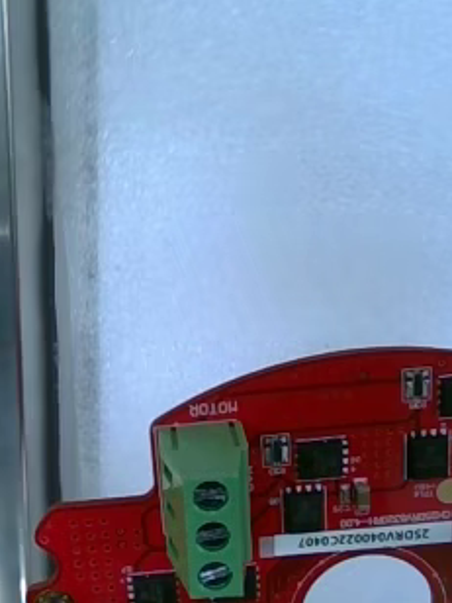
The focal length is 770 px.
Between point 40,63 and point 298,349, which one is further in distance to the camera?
point 298,349

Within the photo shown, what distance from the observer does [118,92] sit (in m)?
0.162

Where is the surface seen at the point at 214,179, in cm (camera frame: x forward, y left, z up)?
(17.1, 0.3, 2.7)

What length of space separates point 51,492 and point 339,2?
0.125 metres

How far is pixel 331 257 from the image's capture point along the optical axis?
0.181 metres

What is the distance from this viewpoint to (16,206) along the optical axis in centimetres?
14.0

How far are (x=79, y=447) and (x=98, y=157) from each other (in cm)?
6.9

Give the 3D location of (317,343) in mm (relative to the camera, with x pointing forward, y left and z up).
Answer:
(187, -21, -10)

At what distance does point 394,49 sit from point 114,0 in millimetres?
61

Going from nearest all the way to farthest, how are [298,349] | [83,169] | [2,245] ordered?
1. [2,245]
2. [83,169]
3. [298,349]

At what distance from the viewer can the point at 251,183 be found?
17.3cm

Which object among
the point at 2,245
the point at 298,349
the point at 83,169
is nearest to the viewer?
the point at 2,245

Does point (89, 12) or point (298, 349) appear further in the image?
point (298, 349)

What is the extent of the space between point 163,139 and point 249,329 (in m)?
0.048

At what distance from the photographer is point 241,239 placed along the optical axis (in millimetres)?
176

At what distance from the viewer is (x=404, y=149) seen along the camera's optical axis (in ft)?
0.583

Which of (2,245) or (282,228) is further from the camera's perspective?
(282,228)

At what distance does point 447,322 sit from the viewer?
0.628ft

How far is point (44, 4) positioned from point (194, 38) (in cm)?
3.2

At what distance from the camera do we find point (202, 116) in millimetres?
167

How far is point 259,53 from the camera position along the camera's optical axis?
16.6 cm

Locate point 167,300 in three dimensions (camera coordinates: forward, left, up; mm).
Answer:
(176, 14, 0)
